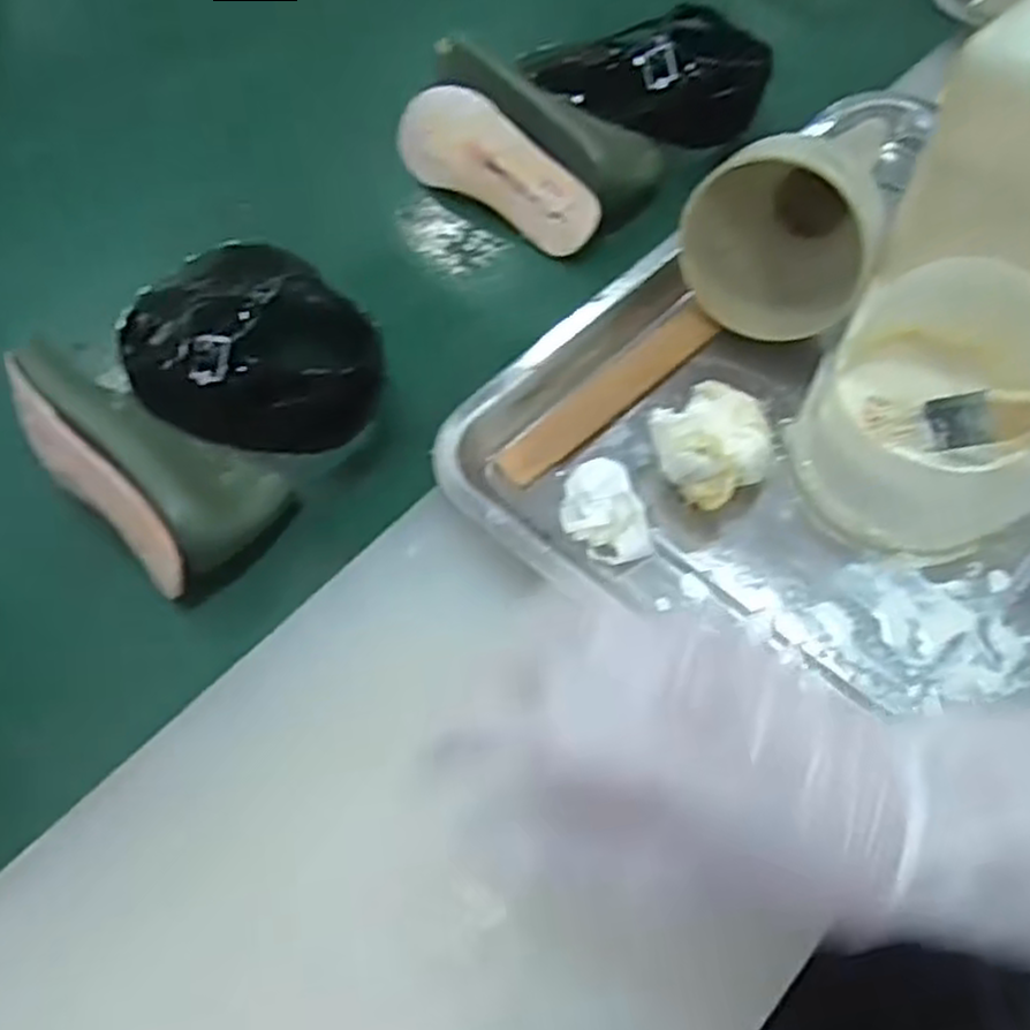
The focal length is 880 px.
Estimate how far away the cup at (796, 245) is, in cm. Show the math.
Endpoints: (785, 133), (785, 341)
Physical span ≈ 10.4 cm
Span in the image = 341 - 133 = 208 px
Distance from the camera = focal length · physical span / span in the image = 880 · 10.4 / 208 = 44.0 cm
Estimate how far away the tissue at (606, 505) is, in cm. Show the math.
Endpoints: (605, 457), (606, 564)
Physical span ≈ 4.8 cm
Span in the image = √((606 - 605)² + (564 - 457)²) = 107 px
Distance from the camera = focal length · physical span / span in the image = 880 · 4.8 / 107 = 39.5 cm
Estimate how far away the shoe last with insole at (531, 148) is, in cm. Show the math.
Endpoints: (412, 98), (629, 213)
Physical span ≈ 16.4 cm
Span in the image = √((629 - 412)² + (213 - 98)²) = 246 px
Distance from the camera = focal length · physical span / span in the image = 880 · 16.4 / 246 = 58.7 cm
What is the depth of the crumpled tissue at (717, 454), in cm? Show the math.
Endpoints: (661, 473), (764, 412)
Physical span ≈ 5.5 cm
Span in the image = √((764 - 661)² + (473 - 412)²) = 120 px
Distance from the camera = focal length · physical span / span in the image = 880 · 5.5 / 120 = 40.3 cm
